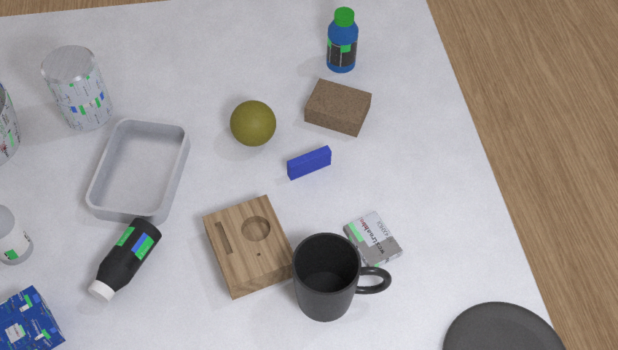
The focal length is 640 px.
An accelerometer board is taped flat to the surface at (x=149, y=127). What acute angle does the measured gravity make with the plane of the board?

0 degrees

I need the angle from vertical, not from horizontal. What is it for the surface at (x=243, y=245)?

90 degrees

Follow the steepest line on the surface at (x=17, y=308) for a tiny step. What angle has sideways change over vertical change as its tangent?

90 degrees

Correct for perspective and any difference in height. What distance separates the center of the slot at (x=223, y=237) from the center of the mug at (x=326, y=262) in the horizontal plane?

14 centimetres

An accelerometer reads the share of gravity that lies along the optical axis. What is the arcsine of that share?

56 degrees

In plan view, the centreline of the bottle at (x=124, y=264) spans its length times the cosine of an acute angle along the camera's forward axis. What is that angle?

25 degrees

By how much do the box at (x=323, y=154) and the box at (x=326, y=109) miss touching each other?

5 centimetres

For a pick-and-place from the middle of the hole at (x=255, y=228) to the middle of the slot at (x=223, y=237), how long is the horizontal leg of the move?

4 centimetres

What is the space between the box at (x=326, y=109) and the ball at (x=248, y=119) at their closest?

5 centimetres

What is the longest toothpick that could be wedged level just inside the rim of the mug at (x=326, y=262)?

7 centimetres

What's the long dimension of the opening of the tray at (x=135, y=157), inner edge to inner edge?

15 centimetres

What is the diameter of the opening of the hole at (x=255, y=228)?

4 centimetres

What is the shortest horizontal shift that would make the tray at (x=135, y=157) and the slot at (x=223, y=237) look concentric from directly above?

18 centimetres

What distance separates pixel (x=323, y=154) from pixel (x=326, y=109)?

8 centimetres

